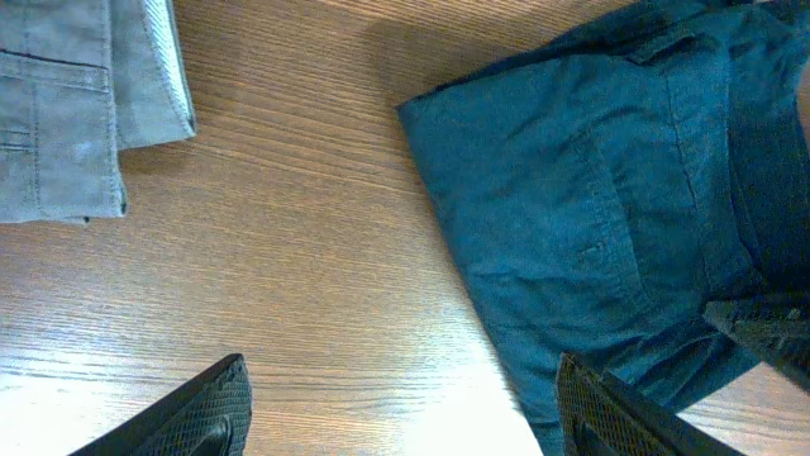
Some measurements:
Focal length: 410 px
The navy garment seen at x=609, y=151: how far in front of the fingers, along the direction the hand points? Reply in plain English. The forward distance from the fingertips along the approach axis to the navy garment seen at x=609, y=151 is 0.216 m.
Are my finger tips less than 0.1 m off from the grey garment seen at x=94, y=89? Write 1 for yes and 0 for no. 0
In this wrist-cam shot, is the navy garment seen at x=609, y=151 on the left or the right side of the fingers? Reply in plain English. Measured against the claw, the navy garment seen at x=609, y=151 lies right.
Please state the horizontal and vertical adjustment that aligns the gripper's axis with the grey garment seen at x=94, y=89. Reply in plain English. To center the grey garment seen at x=94, y=89 on the tool axis, the gripper moves 0.154 m to the left and 0.046 m up.
